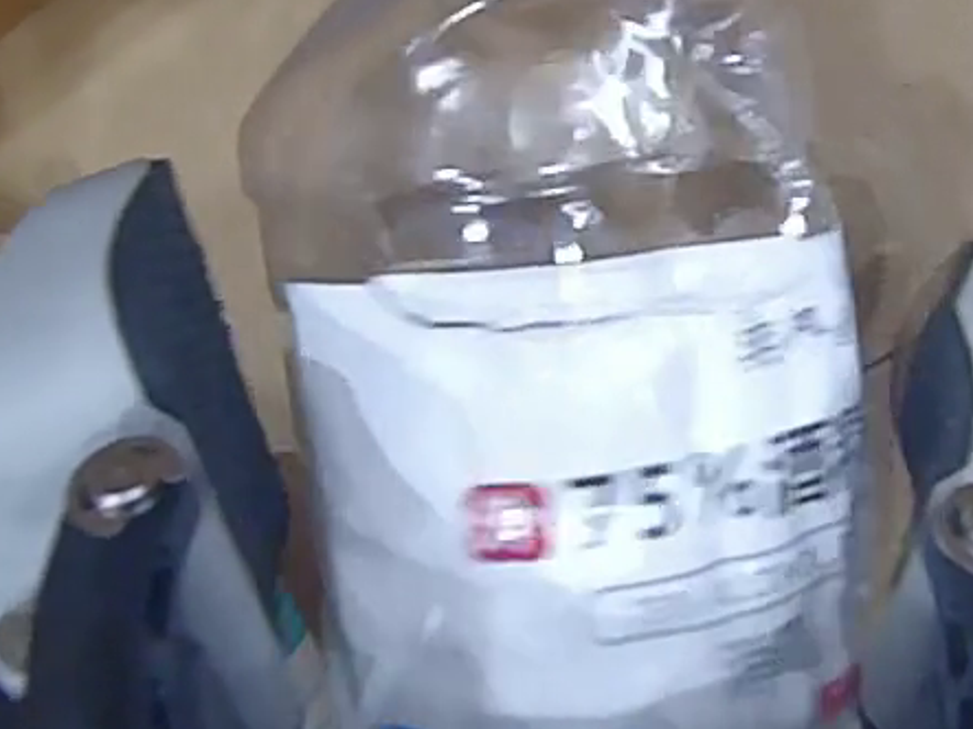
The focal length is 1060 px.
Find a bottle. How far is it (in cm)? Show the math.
Pixel: (545, 214)
Opposite edges: (285, 306), (833, 203)
Size in the image = sqrt((833 - 285)^2 + (306 - 203)^2) = 558 px
Actual size: about 5.9 cm
Distance from the camera = focal length * actual size / size in the image = 1060 * 5.9 / 558 = 11.2 cm
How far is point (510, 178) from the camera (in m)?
0.103
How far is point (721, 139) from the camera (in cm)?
10.5
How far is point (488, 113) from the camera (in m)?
0.102
